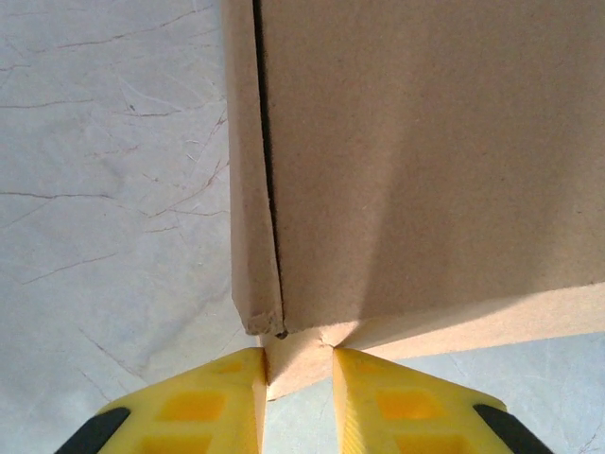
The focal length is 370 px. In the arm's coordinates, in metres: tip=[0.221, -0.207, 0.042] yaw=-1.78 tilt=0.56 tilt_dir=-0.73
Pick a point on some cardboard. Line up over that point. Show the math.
Cardboard: pixel (417, 141)
Going straight down, the gripper lands at: (300, 368)
Offset right in the picture ≈ 0.017 m
Offset up in the picture ≈ 0.053 m
Picture right, in the arm's axes = (cos(yaw), sin(yaw)) = (cos(-1.78), sin(-1.78)) = (-0.208, -0.978)
Picture up, in the arm's axes = (-sin(yaw), cos(yaw)) = (0.978, -0.208)
Move = offset right * picture right + offset up * picture up = 0.017 * (-0.208, -0.978) + 0.053 * (0.978, -0.208) = (0.048, -0.028) m
Goal = tip + move = (0.221, -0.207) + (0.048, -0.028) = (0.269, -0.235) m
Distance to move = sqrt(0.048^2 + (-0.028)^2) = 0.056 m
Lined up before the move (within 0.02 m)? 0.056 >= 0.02, so no
